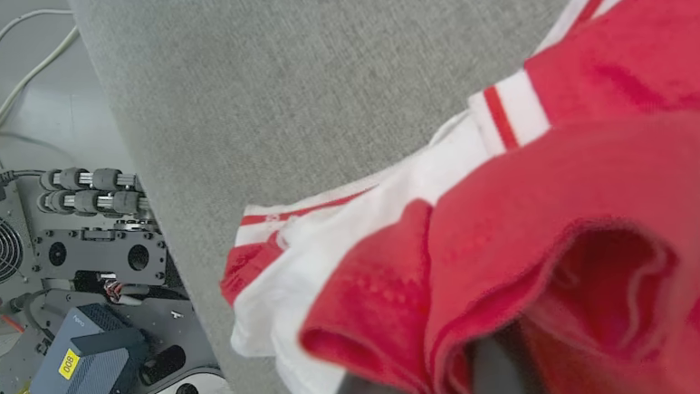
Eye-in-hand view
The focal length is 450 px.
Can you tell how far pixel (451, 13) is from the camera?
Roughly 145 mm

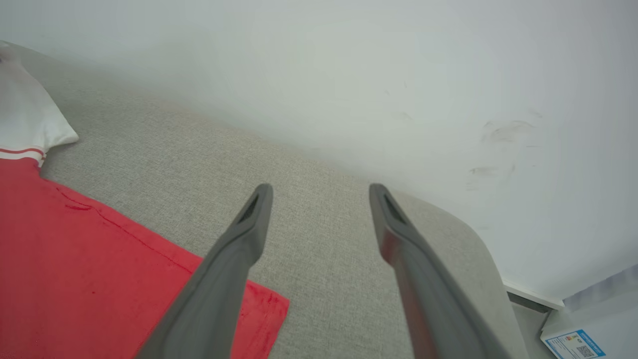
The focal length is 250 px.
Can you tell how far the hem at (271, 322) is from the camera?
Roughly 199 mm

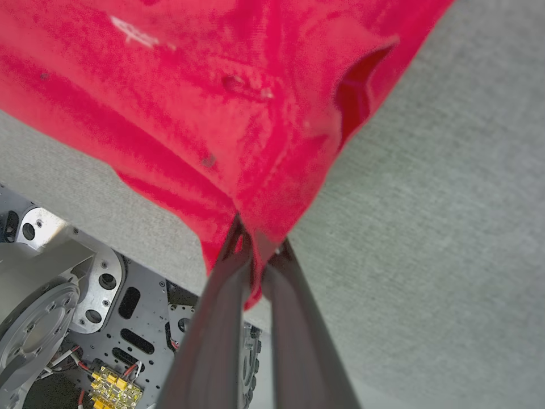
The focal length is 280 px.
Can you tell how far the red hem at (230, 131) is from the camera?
Roughly 103 mm

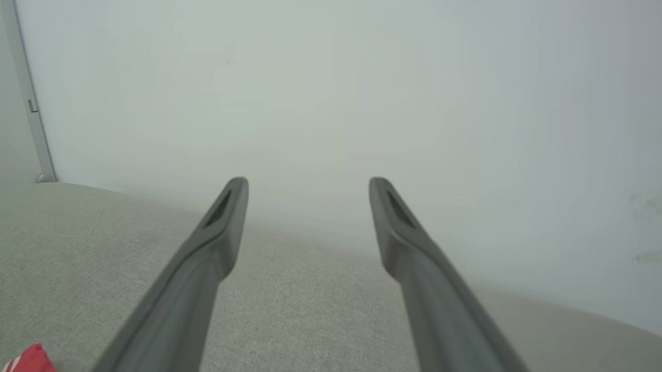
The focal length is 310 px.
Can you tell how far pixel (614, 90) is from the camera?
Roughly 449 mm

